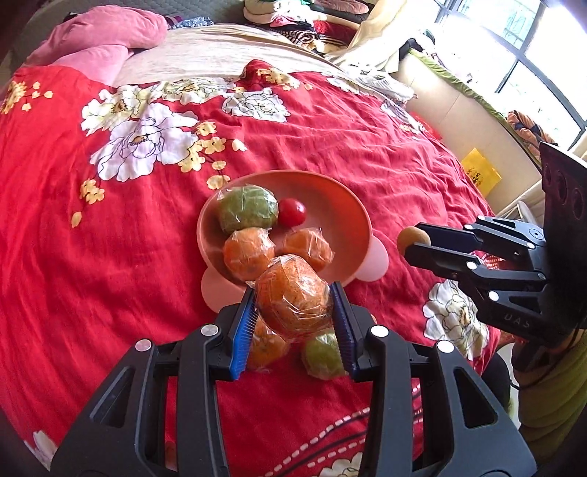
the spot at pixel column 271, row 175 z-depth: 22.4 centimetres.
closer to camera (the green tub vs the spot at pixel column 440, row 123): No green tub in this image.
wrapped green fruit position in the image: column 247, row 211
the wrapped orange located at column 291, row 297 observed depth: 9.4 centimetres.
the spot at pixel column 332, row 92 range from camera: 44.1 centimetres.
the pink bowl depth: 22.7 centimetres.
viewer distance to the cherry tomato: 20.6 centimetres.
